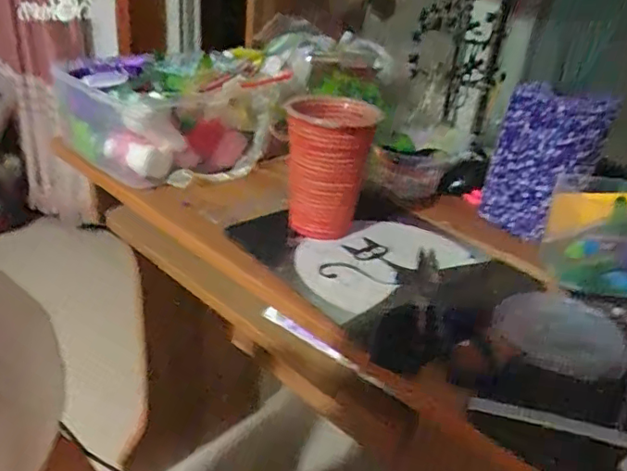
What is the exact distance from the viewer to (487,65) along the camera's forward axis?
704 mm

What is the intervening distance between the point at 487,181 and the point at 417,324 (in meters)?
0.26

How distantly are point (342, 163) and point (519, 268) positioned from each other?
0.21 meters

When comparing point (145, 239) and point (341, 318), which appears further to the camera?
point (145, 239)

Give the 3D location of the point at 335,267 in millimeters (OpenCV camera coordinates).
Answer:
(20, 29, 503)

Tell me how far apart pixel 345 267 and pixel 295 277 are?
1.98 inches

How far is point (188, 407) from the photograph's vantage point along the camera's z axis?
118.5cm

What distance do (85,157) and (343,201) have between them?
0.33 meters

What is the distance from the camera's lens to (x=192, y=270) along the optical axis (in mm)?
612

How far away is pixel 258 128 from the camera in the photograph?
65.1 cm

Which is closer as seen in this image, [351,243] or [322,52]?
[351,243]

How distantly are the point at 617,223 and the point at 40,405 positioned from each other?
48.9cm

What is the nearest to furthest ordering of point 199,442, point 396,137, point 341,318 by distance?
point 341,318, point 396,137, point 199,442

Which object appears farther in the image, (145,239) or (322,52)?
(322,52)

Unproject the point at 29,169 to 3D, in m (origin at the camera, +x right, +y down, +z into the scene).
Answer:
(-0.874, -0.204, 1.694)

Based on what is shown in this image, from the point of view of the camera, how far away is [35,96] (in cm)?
159.6

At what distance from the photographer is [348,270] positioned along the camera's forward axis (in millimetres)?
504

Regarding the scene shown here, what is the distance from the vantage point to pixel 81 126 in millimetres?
634

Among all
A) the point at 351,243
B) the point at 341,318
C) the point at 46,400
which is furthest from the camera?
the point at 351,243

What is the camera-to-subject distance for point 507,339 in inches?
16.73

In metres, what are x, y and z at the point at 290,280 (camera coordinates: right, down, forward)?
(-0.020, 0.039, 0.483)

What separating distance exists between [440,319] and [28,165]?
1.62 m

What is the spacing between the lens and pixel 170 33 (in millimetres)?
1427
